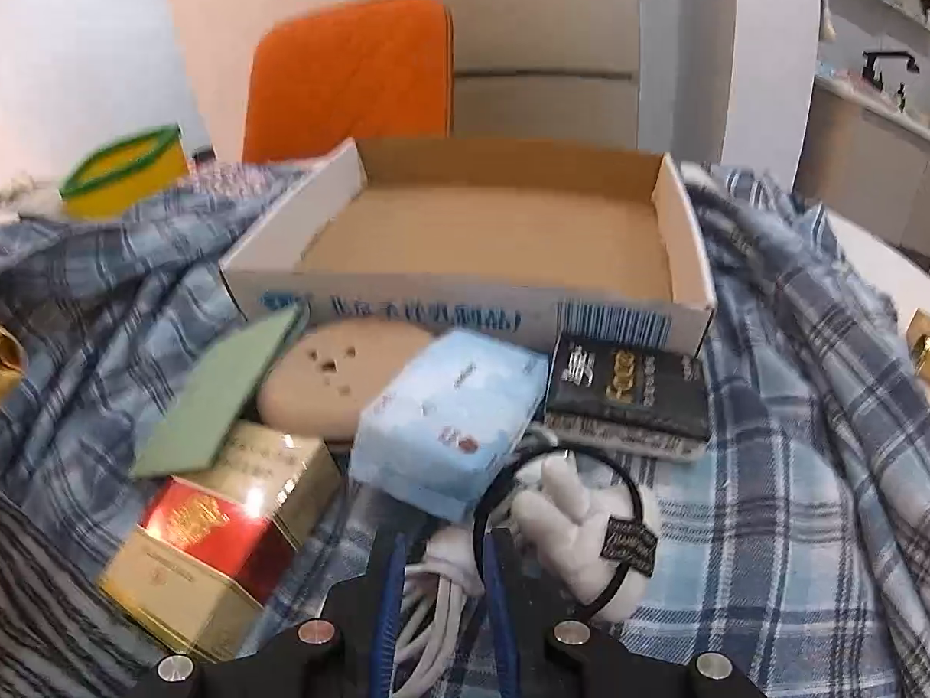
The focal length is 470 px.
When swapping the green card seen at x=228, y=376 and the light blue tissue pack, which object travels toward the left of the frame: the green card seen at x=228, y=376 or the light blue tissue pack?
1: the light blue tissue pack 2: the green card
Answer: 1
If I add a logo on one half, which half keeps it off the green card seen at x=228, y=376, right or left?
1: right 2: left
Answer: 1
